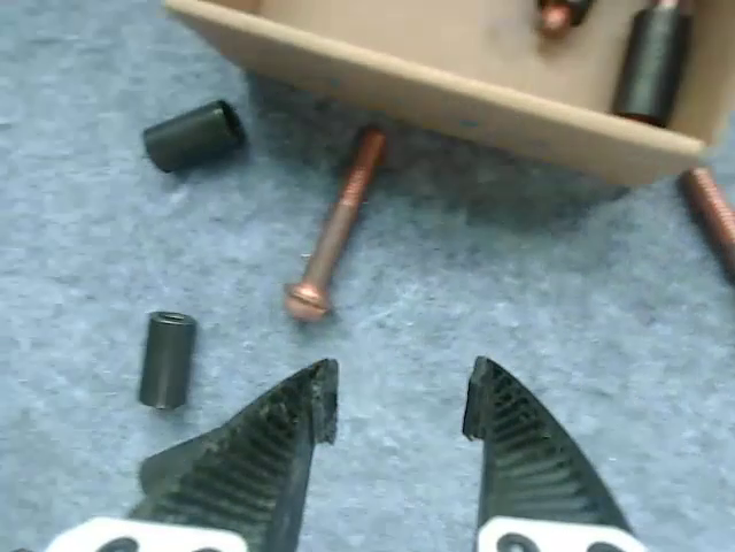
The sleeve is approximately 1.7 centimetres in width.
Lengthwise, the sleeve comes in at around 3.6 centimetres.
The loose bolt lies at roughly 18.8 centimetres from the camera.
